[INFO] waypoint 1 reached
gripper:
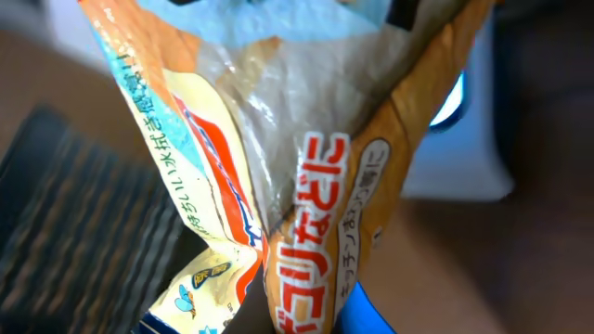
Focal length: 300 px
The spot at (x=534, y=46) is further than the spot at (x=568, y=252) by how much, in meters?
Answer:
Around 0.051 m, I think.
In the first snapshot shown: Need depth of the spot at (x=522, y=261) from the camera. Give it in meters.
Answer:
Estimated at 0.171 m.
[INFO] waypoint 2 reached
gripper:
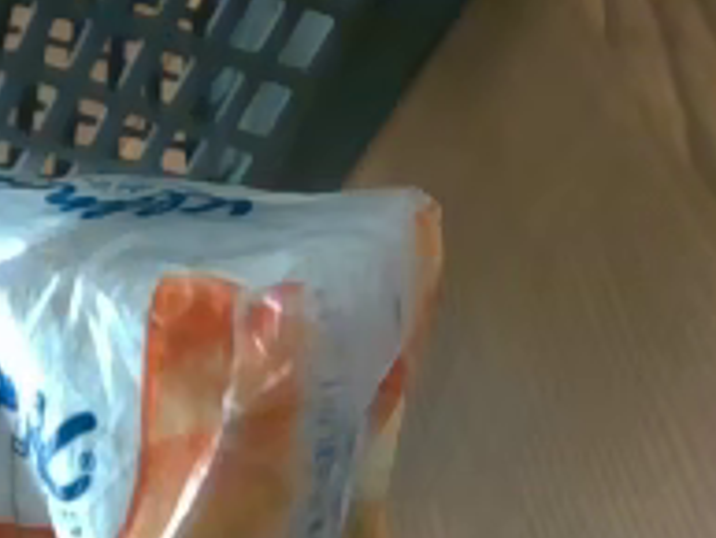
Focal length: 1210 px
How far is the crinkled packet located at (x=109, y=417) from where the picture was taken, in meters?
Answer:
The depth is 0.073 m.
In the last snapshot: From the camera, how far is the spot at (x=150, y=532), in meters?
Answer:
Maybe 0.072 m.
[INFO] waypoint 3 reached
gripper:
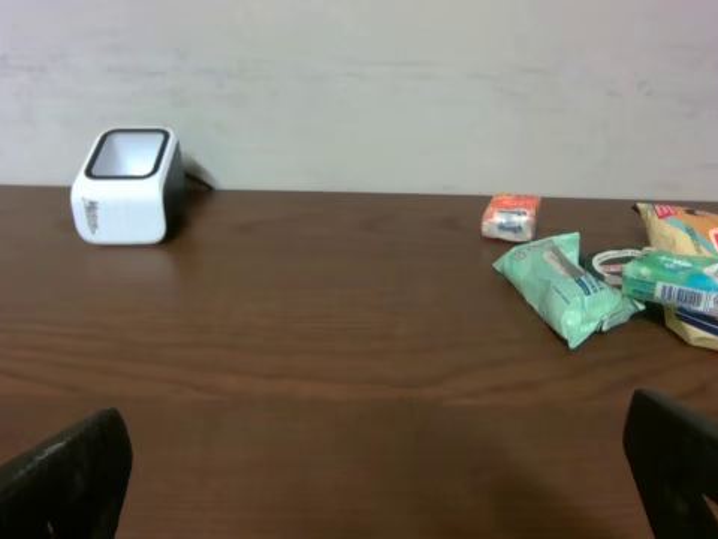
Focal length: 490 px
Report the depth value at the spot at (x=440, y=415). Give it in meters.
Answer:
Maybe 0.310 m.
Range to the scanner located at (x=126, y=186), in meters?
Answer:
The scanner located at (x=126, y=186) sits about 0.466 m away.
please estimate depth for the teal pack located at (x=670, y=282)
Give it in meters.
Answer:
It's 0.344 m away.
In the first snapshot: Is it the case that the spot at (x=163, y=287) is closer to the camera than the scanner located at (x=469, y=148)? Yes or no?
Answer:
no
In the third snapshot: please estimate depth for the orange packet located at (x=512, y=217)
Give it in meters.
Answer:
Estimated at 0.498 m.
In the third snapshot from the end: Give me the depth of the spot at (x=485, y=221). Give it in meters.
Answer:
Somewhere near 0.192 m.
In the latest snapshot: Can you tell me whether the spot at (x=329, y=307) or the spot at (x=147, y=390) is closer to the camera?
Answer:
I'd say the spot at (x=147, y=390).
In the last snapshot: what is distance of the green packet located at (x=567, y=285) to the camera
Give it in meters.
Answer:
0.377 m, roughly.
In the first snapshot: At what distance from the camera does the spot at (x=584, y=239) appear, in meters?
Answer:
Roughly 0.155 m from the viewpoint.
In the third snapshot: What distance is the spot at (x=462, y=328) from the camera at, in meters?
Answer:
About 0.385 m.
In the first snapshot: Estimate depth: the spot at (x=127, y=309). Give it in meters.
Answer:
Looks like 0.442 m.
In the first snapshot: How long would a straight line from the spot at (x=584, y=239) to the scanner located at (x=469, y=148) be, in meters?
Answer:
They're about 0.073 m apart.
